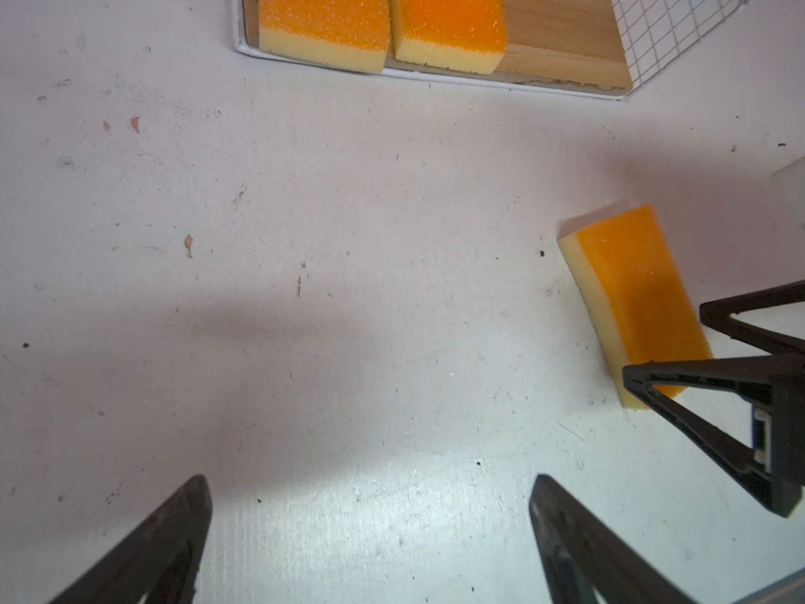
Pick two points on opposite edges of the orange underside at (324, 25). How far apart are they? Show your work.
Physical span ~ 6.9 cm
Edges: (260, 25), (389, 25)
Apparent span = 389 - 260 = 129 px
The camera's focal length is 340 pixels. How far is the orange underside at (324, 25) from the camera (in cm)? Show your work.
Depth = focal length * physical span / apparent span = 340 * 6.9 / 129 = 18.2 cm
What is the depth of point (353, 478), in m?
0.173
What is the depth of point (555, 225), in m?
0.242
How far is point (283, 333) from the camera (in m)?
0.176
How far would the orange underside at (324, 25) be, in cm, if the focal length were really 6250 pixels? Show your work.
Depth = focal length * physical span / apparent span = 6250 * 6.9 / 129 = 334.3 cm
